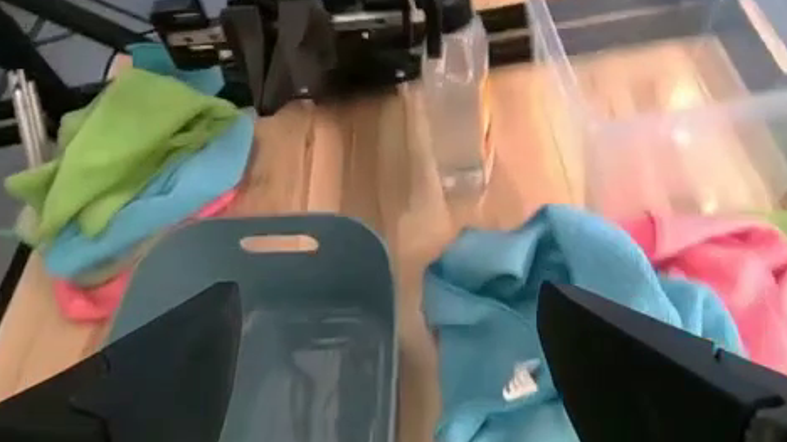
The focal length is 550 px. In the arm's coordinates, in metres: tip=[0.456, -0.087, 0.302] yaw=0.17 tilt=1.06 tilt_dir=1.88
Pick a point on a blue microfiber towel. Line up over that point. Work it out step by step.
Blue microfiber towel: at (202, 175)
Spot straight below the gripper: below the picture
Offset right in the picture ≈ -0.213 m
Offset up in the picture ≈ 0.301 m
Picture right, in the arm's axes = (cos(yaw), sin(yaw)) = (cos(0.17), sin(0.17)) = (0.986, 0.169)
Picture up, in the arm's axes = (-sin(yaw), cos(yaw)) = (-0.169, 0.986)
Move = offset right · picture right + offset up · picture up = -0.213 · (0.986, 0.169) + 0.301 · (-0.169, 0.986) = (-0.261, 0.261) m
New position = tip + move = (0.456, -0.087) + (-0.261, 0.261) = (0.195, 0.174) m
Length of the move = √((-0.261)² + 0.261²) = 0.369 m
Already lined up (within 0.02 m)? 0.369 ≥ 0.02, so no
